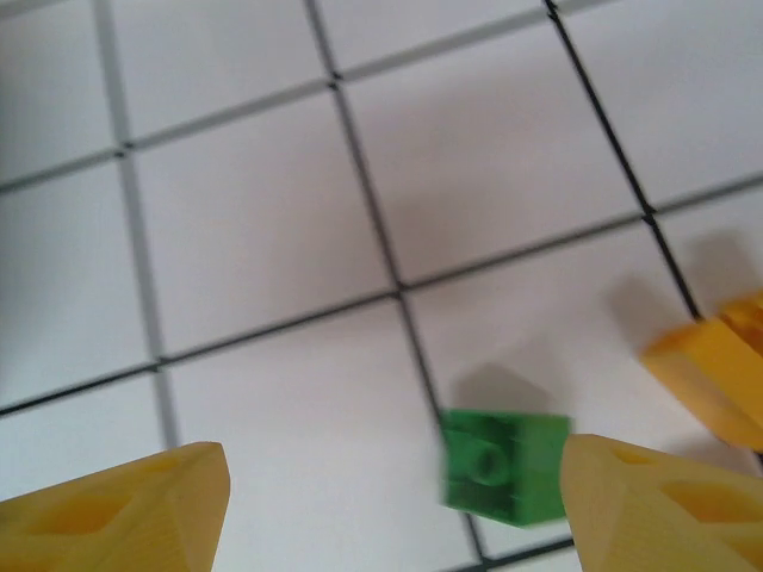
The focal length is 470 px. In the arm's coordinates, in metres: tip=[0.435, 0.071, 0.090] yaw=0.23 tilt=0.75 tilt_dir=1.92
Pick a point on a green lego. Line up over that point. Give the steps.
Green lego: at (503, 468)
Where the gripper would land: (414, 447)
Offset right in the image ≈ 0.028 m
Offset up in the image ≈ -0.006 m
Image right, in the arm's axes = (cos(yaw), sin(yaw)) = (cos(0.23), sin(0.23)) = (0.974, 0.228)
Image up, in the arm's axes = (-sin(yaw), cos(yaw)) = (-0.228, 0.974)
Move = offset right * image right + offset up * image up = 0.028 * (0.974, 0.228) + (-0.006) * (-0.228, 0.974) = (0.029, 0.001) m
Target = tip + move = (0.435, 0.071) + (0.029, 0.001) = (0.464, 0.072) m
Length of the move = sqrt(0.029^2 + 0.001^2) = 0.029 m
Lined up before moving (within 0.02 m)? 0.029 >= 0.02, so no
